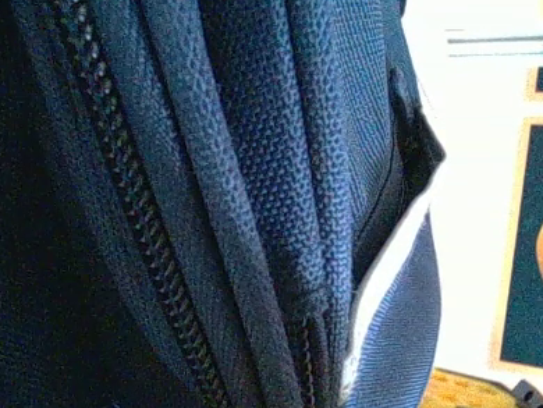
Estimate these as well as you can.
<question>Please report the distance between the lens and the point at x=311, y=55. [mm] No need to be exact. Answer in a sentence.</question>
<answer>Measured from the camera, the point at x=311, y=55 is 68 mm away.</answer>
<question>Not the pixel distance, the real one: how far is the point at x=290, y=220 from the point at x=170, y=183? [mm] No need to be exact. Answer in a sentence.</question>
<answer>Between the point at x=290, y=220 and the point at x=170, y=183, the distance is 16 mm.</answer>
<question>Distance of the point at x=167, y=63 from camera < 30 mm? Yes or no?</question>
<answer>No</answer>
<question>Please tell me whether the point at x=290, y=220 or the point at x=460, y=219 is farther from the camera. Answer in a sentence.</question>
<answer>Between the point at x=460, y=219 and the point at x=290, y=220, the one that lies farther from the camera is the point at x=460, y=219.</answer>
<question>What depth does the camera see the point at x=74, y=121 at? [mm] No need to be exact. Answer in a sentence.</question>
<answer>The depth at the point at x=74, y=121 is 66 mm.</answer>
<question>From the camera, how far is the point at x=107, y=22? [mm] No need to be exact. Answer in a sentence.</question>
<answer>As far as I can tell, the point at x=107, y=22 is 61 mm from the camera.</answer>
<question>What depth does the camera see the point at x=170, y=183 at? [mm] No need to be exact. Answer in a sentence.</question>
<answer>In camera coordinates, the point at x=170, y=183 has a depth of 65 mm.</answer>
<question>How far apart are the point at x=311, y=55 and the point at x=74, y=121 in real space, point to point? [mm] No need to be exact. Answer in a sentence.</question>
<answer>A straight line from the point at x=311, y=55 to the point at x=74, y=121 would be 29 mm long.</answer>
